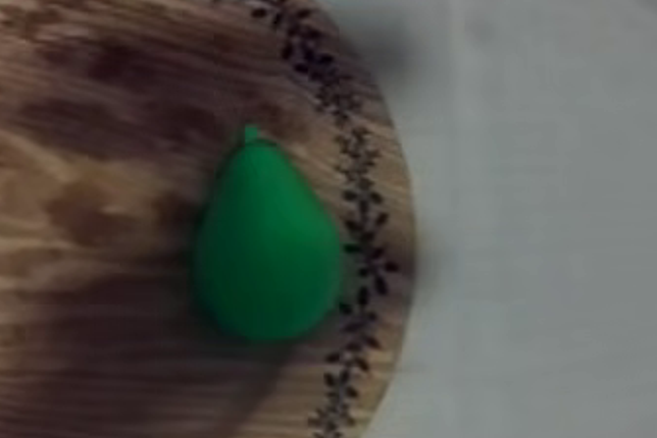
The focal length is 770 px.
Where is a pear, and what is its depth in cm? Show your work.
Position in the image: (267, 248)
Edges: (243, 336), (299, 173)
Size in pixels = √((299 - 243)² + (336 - 173)²) = 172 px
True size ≈ 7.0 cm
Depth = focal length · true size / size in pixels = 770 · 7.0 / 172 = 31.3 cm
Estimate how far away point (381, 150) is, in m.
0.35
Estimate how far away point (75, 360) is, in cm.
31.0
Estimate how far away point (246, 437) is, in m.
0.33
